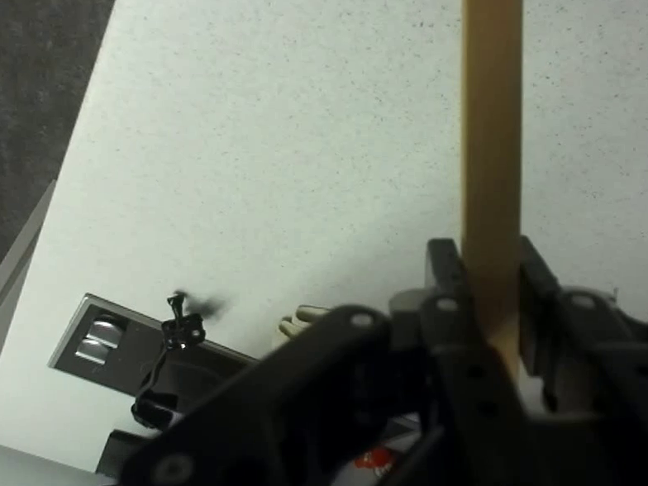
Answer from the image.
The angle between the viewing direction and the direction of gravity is 57°.
